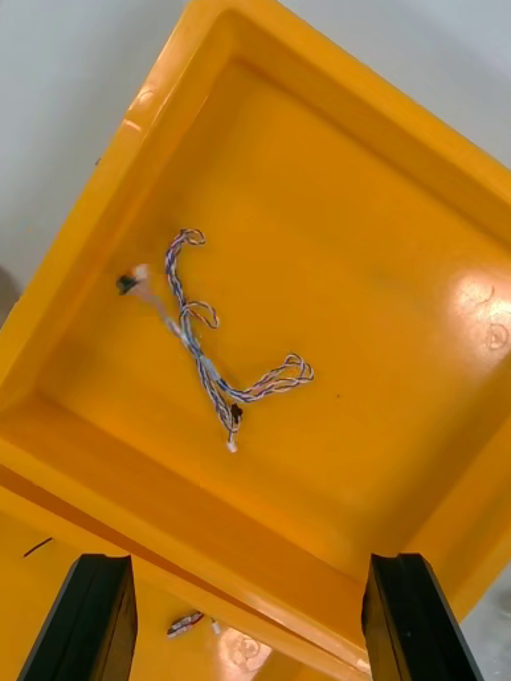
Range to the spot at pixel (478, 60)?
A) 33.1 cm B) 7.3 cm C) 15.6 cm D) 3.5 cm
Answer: A
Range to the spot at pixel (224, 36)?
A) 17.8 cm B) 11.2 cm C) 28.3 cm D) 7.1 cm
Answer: C
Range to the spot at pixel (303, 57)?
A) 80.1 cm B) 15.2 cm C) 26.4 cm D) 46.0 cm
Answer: C
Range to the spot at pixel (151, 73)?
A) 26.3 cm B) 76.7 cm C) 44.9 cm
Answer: A
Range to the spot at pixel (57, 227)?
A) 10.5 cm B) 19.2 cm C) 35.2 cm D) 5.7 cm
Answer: C
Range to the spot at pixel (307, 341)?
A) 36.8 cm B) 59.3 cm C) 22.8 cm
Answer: A
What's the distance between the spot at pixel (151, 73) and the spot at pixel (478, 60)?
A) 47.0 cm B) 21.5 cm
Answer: B
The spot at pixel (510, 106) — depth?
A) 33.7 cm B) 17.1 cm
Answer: A
